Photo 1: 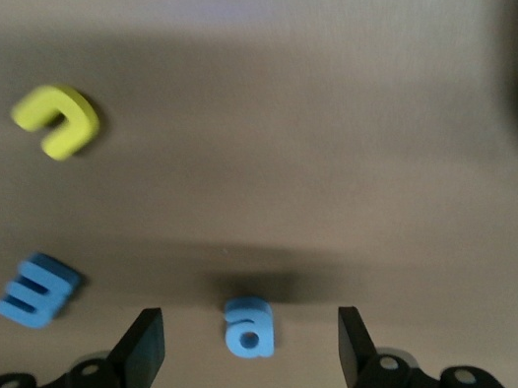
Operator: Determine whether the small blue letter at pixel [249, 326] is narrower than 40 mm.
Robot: yes
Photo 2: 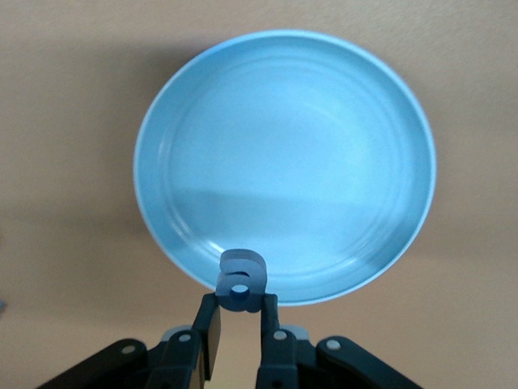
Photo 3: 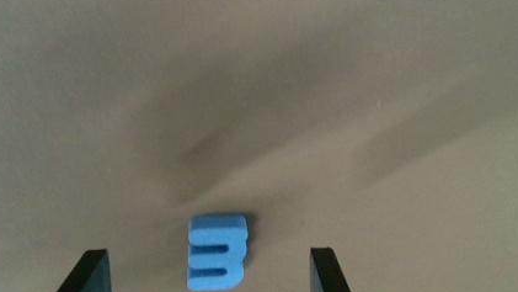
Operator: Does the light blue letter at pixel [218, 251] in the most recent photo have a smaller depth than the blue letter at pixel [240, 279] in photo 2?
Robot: no
